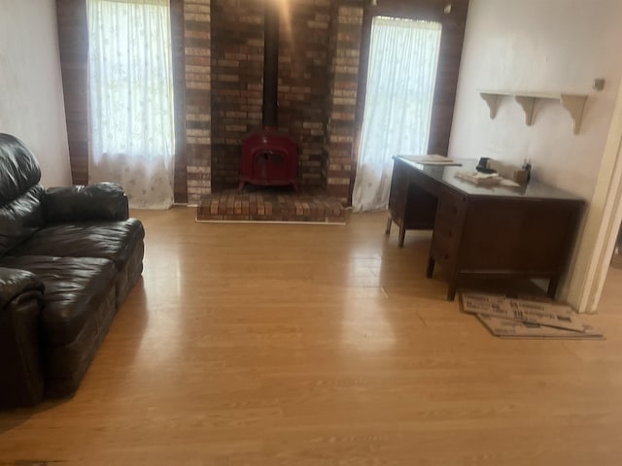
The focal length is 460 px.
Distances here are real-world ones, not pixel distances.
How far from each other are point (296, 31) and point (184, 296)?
3.08 meters

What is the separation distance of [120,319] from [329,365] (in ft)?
3.86

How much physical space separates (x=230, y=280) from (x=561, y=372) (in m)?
1.98

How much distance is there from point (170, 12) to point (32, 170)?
2202 millimetres

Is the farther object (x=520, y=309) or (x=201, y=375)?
(x=520, y=309)

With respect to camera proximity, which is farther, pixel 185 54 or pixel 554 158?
pixel 185 54

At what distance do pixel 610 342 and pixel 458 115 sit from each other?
275cm

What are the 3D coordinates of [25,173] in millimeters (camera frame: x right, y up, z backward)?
(-1703, 357, -2740)

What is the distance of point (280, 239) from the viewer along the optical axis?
3.93m

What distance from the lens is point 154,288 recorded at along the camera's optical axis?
288 centimetres

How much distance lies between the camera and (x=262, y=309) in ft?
8.84

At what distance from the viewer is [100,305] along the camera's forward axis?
6.87 ft

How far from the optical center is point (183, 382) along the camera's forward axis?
2002 millimetres

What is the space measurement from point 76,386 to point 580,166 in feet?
9.69

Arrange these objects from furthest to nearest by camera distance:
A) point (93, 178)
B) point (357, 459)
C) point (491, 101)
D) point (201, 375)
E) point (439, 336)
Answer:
point (93, 178)
point (491, 101)
point (439, 336)
point (201, 375)
point (357, 459)

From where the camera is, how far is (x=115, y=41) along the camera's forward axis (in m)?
4.20

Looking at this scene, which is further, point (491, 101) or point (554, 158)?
point (491, 101)

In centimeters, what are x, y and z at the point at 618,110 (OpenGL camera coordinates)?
(170, 68, -254)

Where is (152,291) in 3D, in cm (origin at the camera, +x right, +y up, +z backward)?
(-98, -36, -284)

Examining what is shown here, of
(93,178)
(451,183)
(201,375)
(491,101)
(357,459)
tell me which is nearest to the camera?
(357,459)

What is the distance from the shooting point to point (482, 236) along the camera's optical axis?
2805 mm

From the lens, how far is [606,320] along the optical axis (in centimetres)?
280

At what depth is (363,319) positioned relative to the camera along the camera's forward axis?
2645 mm
